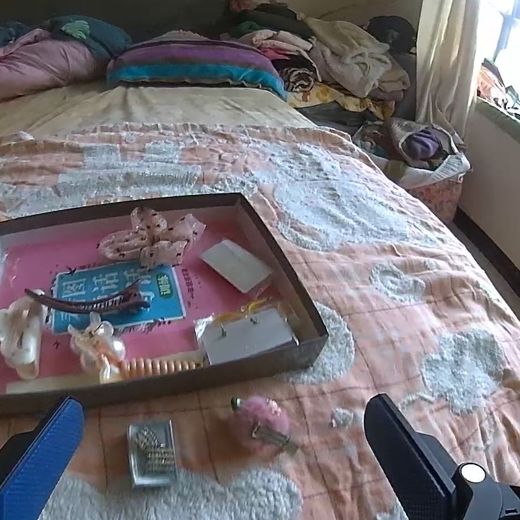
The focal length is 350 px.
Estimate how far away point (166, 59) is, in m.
0.929
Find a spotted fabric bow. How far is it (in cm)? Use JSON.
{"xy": [148, 244], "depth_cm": 33.8}
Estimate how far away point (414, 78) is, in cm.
130.0
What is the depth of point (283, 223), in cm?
43.1
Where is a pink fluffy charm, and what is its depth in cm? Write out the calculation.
Location: (261, 422)
Endpoints: (231, 425), (289, 425)
Size in the image = 289 − 231 = 58 px
True size ≈ 3.9 cm
Distance from the camera = focal length × true size ÷ size in the image = 350 × 3.9 ÷ 58 = 23.5 cm
